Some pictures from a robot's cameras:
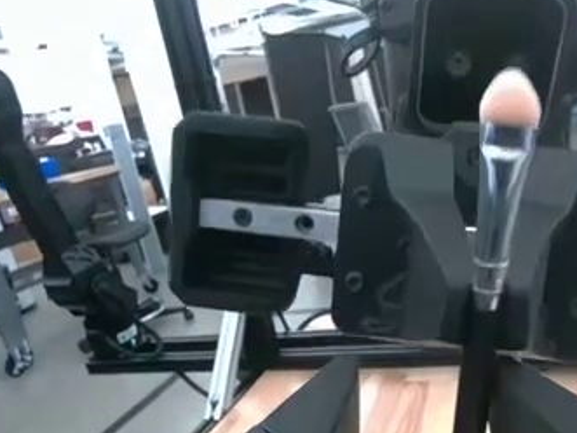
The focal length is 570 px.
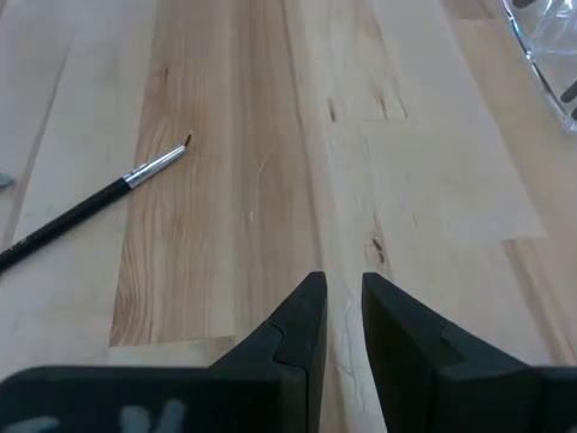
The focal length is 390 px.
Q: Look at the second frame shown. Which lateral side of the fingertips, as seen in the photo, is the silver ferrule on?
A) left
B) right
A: A) left
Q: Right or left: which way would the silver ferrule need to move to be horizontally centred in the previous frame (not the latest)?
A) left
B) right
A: A) left
